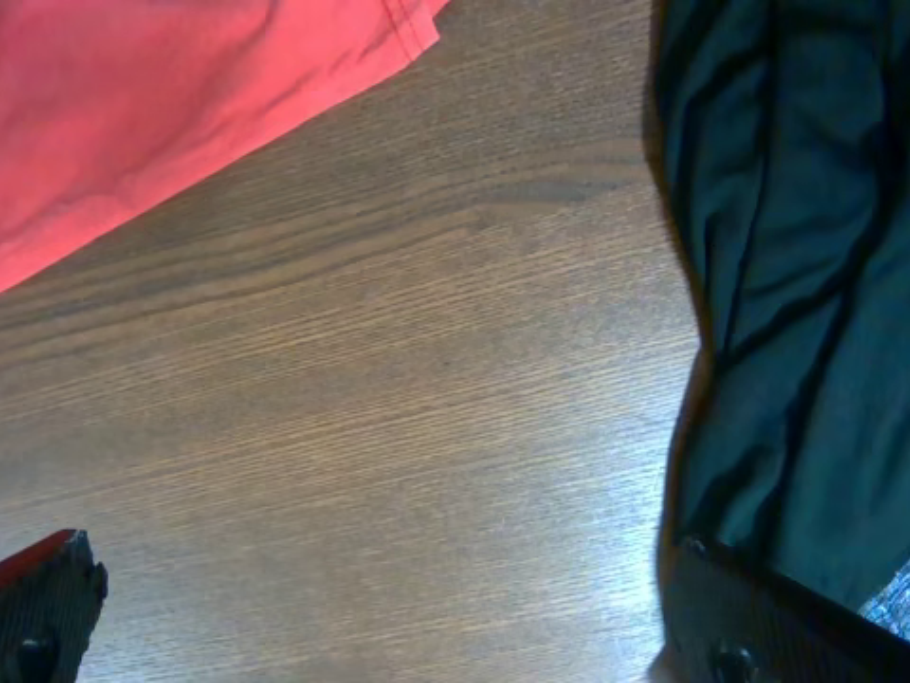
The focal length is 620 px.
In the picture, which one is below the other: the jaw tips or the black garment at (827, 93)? the jaw tips
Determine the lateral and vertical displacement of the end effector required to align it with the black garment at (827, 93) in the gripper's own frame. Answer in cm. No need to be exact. right by 17 cm, then up by 6 cm
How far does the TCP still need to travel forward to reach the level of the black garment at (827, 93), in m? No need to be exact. 0.18 m
